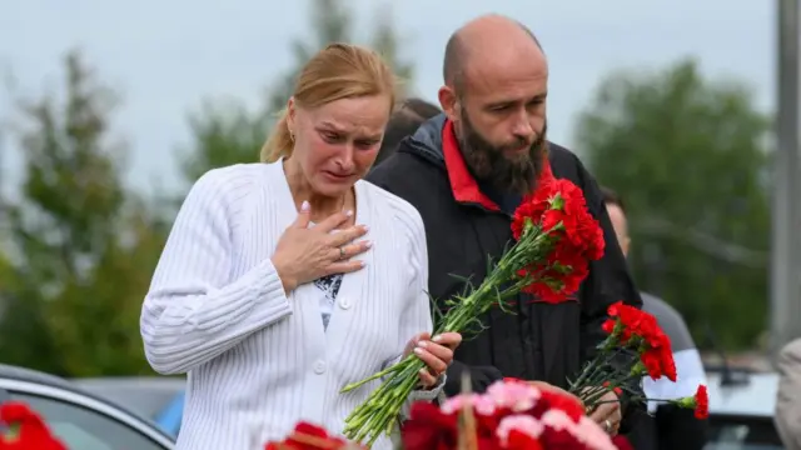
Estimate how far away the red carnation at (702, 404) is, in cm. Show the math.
Endpoints: (701, 384), (701, 419)
Actual size ≈ 8.5 cm
Apparent size = 419 - 384 = 35 px
Focal length ≈ 3510 px
Distance from the camera = focal length * actual size / apparent size = 3510 * 8.5 / 35 = 852.4 cm
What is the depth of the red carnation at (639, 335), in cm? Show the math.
Endpoints: (602, 324), (676, 370)
Actual size ≈ 20.7 cm
Apparent size = sqrt((676 - 602)^2 + (370 - 324)^2) = 87 px
Distance from the camera = focal length * actual size / apparent size = 3510 * 20.7 / 87 = 835.1 cm
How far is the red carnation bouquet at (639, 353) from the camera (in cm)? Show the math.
Endpoints: (569, 384), (706, 385)
Actual size ≈ 33.1 cm
Apparent size = sqrt((706 - 569)^2 + (385 - 384)^2) = 137 px
Distance from the camera = focal length * actual size / apparent size = 3510 * 33.1 / 137 = 848.0 cm
